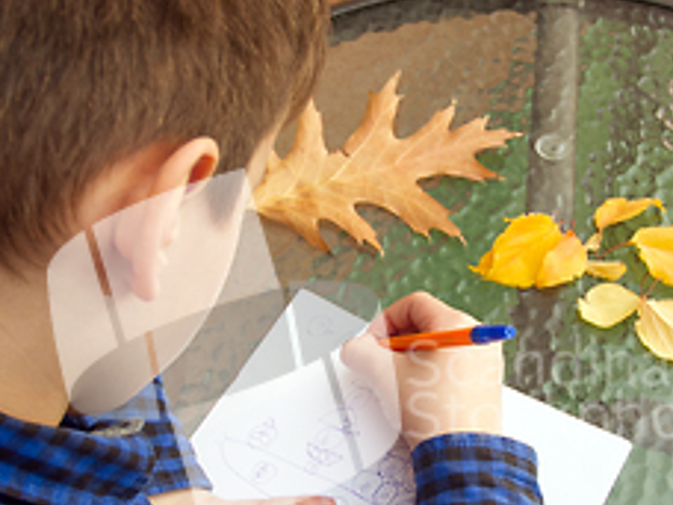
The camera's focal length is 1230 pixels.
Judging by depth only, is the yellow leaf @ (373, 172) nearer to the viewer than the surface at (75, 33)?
No
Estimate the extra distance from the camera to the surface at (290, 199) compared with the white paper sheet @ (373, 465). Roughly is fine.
122 millimeters
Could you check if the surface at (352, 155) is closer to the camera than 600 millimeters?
No
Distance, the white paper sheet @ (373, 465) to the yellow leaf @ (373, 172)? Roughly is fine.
239 millimeters
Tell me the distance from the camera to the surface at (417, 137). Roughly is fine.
880 millimeters
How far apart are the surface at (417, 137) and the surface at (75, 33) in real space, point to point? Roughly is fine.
418 millimeters
